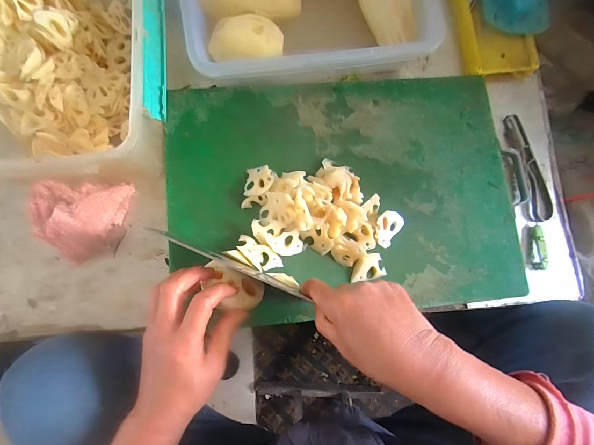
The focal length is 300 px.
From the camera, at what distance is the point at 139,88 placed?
33.0 centimetres

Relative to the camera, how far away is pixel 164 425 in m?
0.272

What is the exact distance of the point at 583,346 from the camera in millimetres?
336

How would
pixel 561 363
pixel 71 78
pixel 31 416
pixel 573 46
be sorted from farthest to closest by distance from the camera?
1. pixel 573 46
2. pixel 71 78
3. pixel 561 363
4. pixel 31 416

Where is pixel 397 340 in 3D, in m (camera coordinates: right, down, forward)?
(0.081, 0.095, 0.241)

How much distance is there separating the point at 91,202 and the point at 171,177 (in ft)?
0.316

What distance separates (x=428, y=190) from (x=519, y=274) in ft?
0.533

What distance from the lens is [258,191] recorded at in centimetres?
38.8

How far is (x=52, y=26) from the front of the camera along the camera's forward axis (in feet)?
1.230

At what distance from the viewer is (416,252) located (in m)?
0.394

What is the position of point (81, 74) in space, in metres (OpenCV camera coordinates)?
(-0.265, -0.181, 0.388)

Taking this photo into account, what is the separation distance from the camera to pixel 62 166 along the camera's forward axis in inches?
12.31

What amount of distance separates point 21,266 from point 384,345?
44.5cm

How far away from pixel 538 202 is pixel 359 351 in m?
0.367

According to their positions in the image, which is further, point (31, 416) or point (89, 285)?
point (89, 285)

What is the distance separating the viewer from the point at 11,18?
0.397m

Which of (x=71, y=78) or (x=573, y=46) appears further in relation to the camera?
(x=573, y=46)

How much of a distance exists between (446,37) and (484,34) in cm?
5.2

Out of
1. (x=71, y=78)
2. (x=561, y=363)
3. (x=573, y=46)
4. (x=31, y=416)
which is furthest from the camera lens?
(x=573, y=46)

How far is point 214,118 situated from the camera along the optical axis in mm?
419

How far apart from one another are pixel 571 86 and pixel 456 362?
76.0cm

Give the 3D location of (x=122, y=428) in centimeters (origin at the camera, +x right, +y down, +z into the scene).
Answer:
(-16.3, 19.3, 28.0)

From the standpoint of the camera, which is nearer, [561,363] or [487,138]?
[561,363]
